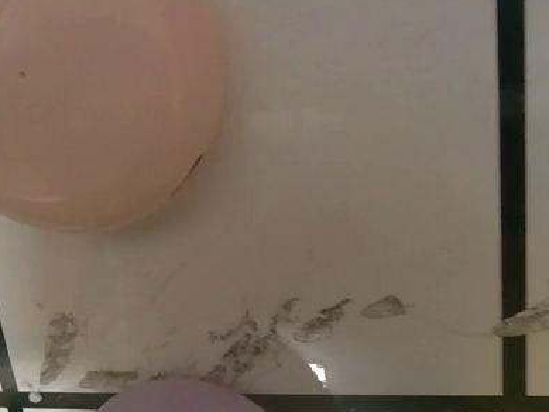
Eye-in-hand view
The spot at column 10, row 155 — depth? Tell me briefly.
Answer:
Roughly 8.2 centimeters from the viewpoint.
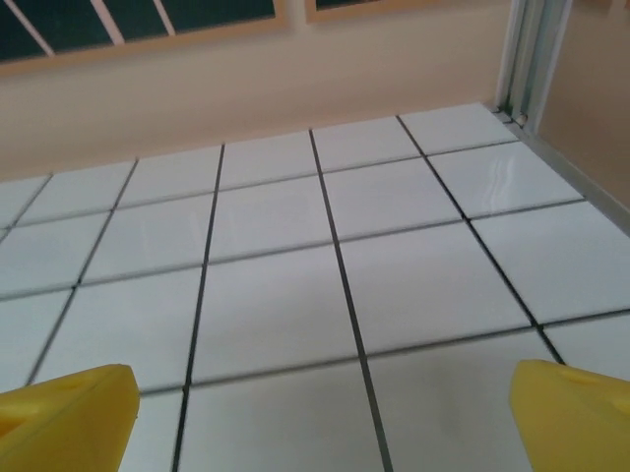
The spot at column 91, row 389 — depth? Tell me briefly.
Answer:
Roughly 7.7 centimeters from the viewpoint.
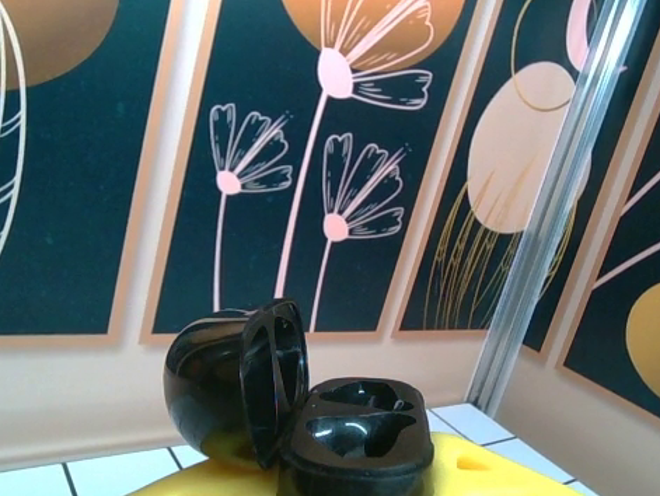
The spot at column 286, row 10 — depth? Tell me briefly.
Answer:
Roughly 53.2 centimeters from the viewpoint.
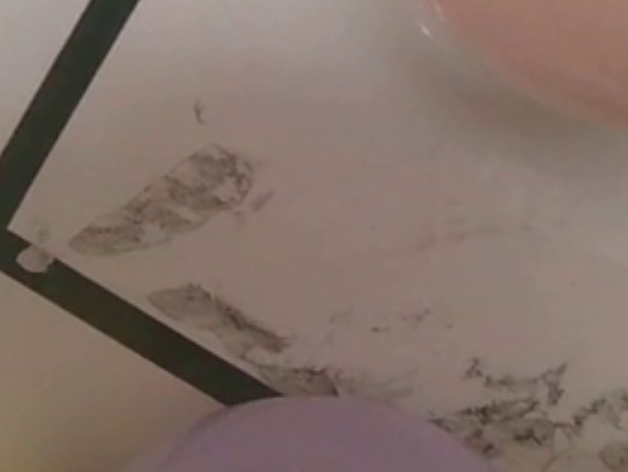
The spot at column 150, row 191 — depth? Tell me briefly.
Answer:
Roughly 9.0 centimeters from the viewpoint.
